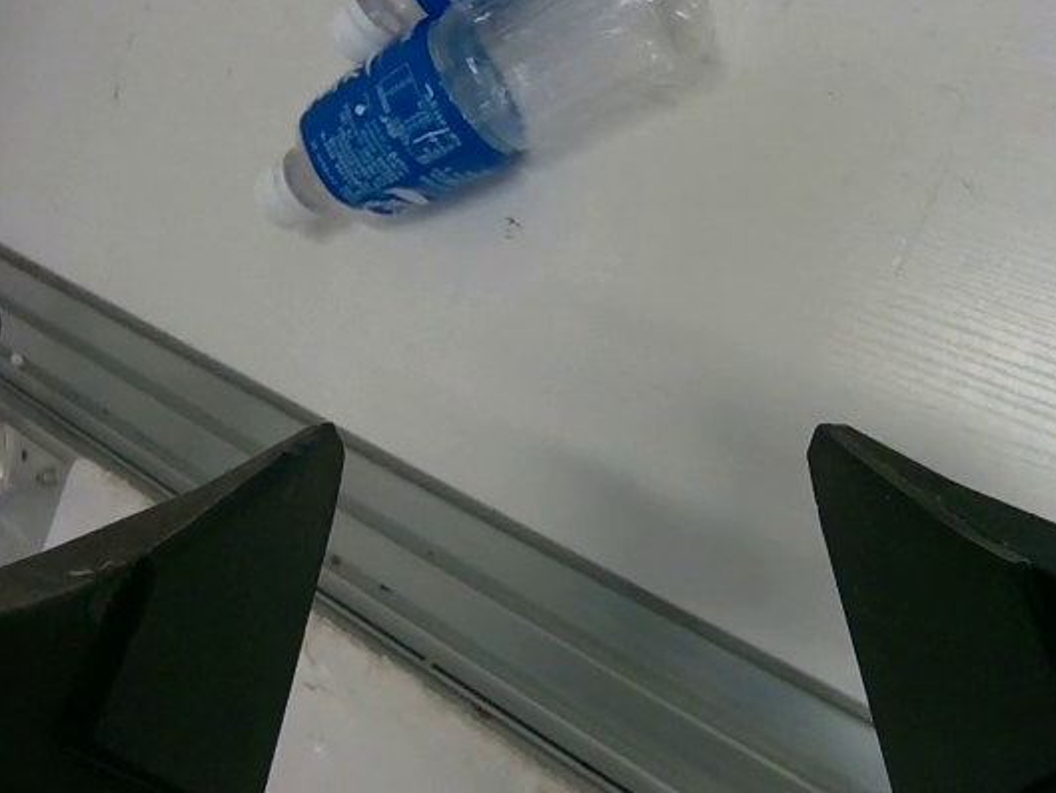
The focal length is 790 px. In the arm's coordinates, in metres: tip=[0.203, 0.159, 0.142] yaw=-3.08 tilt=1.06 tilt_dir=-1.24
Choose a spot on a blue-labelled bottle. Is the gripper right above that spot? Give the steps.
Blue-labelled bottle: at (539, 62)
Going straight down, the gripper lands at: (758, 442)
Gap right in the picture: about -0.087 m
Gap up in the picture: about 0.166 m
Picture right, in the arm's axes = (cos(yaw), sin(yaw)) = (cos(-3.08), sin(-3.08)) = (-0.998, -0.062)
Picture up, in the arm's axes = (-sin(yaw), cos(yaw)) = (0.062, -0.998)
Move = gap right * picture right + gap up * picture up = -0.087 * (-0.998, -0.062) + 0.166 * (0.062, -0.998) = (0.097, -0.160) m
Goal = tip + move = (0.203, 0.159) + (0.097, -0.160) = (0.300, -0.001) m
Length of the move = sqrt(0.097^2 + (-0.160)^2) = 0.187 m
Lined up (within 0.02 m)? 0.187 >= 0.02, so no
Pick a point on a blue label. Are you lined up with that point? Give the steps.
Blue label: at (388, 142)
Going straight down, the gripper lands at: (758, 442)
Gap right in the picture: about -0.123 m
Gap up in the picture: about 0.115 m
Picture right, in the arm's axes = (cos(yaw), sin(yaw)) = (cos(-3.08), sin(-3.08)) = (-0.998, -0.062)
Picture up, in the arm's axes = (-sin(yaw), cos(yaw)) = (0.062, -0.998)
Move = gap right * picture right + gap up * picture up = -0.123 * (-0.998, -0.062) + 0.115 * (0.062, -0.998) = (0.130, -0.107) m
Goal = tip + move = (0.203, 0.159) + (0.130, -0.107) = (0.333, 0.052) m
Length of the move = sqrt(0.130^2 + (-0.107)^2) = 0.168 m
Lined up (within 0.02 m)? 0.168 >= 0.02, so no
